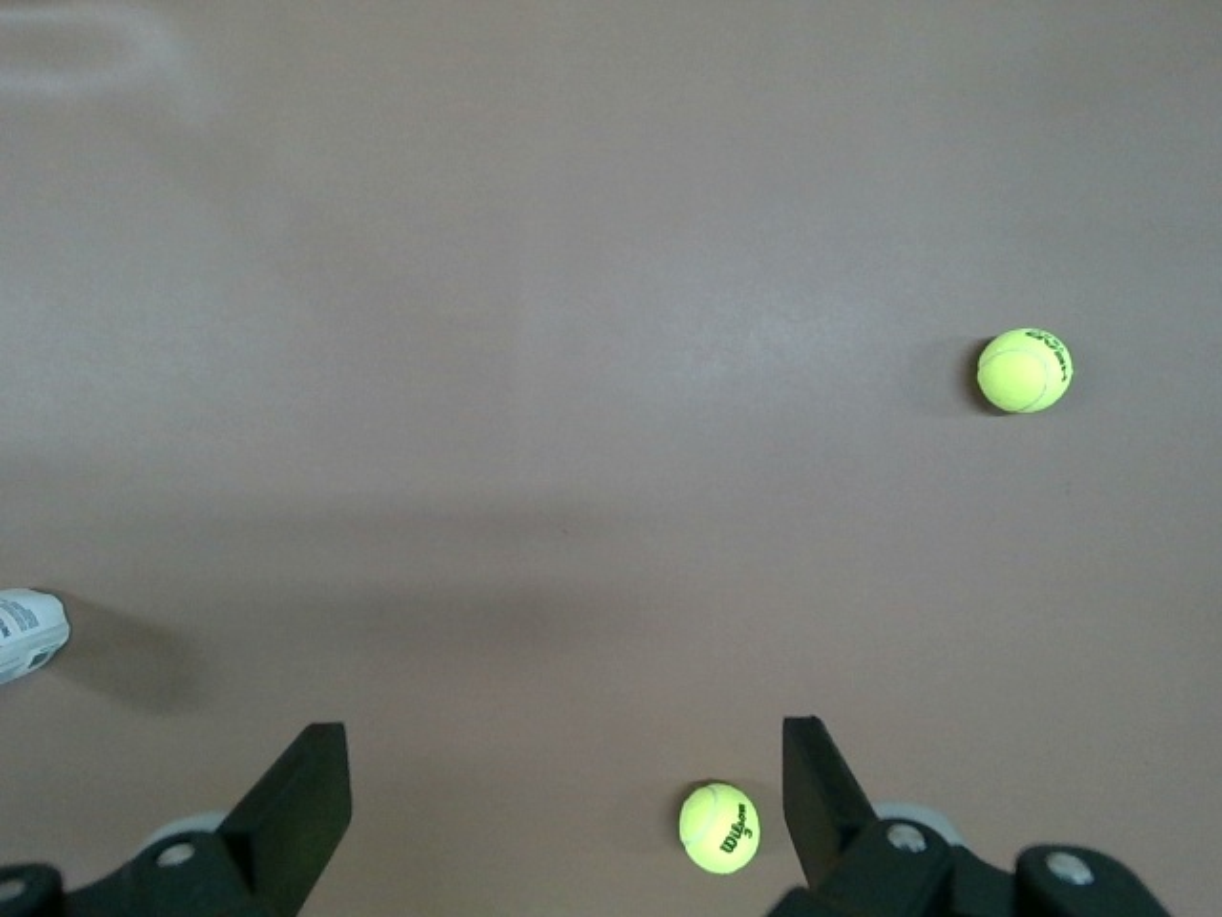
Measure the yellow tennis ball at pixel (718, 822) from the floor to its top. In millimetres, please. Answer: 63
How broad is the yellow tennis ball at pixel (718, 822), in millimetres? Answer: 65
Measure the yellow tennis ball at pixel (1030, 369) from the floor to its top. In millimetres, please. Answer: 55
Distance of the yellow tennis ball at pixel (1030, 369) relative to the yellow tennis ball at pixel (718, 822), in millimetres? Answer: 438
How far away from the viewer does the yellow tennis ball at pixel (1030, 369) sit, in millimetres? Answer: 566
